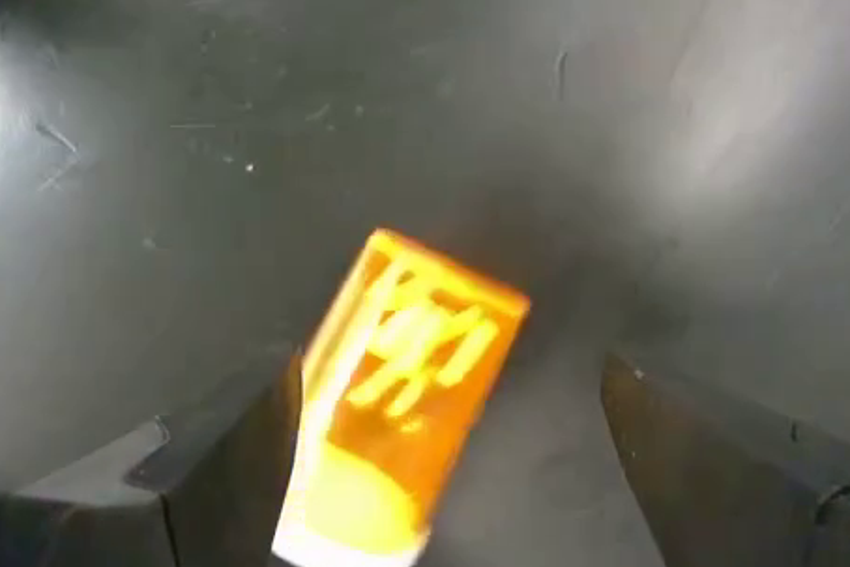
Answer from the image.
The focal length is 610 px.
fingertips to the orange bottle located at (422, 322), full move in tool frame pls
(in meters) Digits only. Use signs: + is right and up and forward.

[-0.006, 0.004, 0.011]

